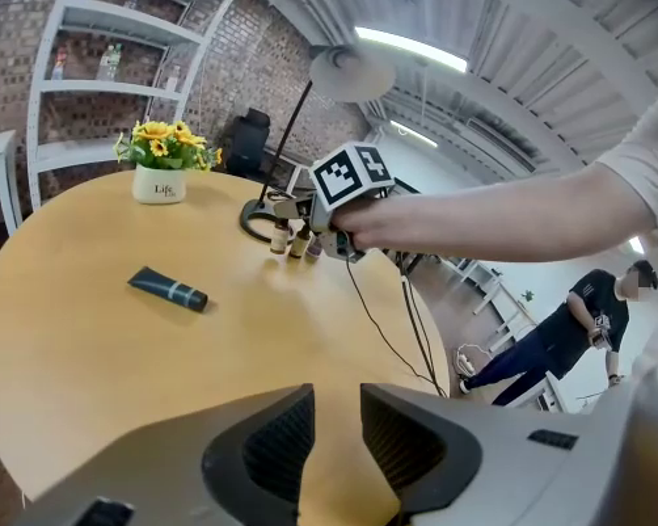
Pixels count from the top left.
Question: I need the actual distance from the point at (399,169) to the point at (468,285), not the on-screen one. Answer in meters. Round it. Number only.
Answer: 3.9

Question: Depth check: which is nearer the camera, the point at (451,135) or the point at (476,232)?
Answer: point at (476,232)

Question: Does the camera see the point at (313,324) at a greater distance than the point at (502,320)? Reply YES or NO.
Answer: NO

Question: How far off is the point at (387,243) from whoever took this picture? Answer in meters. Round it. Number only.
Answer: 0.3

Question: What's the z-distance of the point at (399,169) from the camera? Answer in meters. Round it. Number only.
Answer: 5.3

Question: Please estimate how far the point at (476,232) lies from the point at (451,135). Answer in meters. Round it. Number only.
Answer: 5.3

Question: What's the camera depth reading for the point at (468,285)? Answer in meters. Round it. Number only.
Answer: 5.1

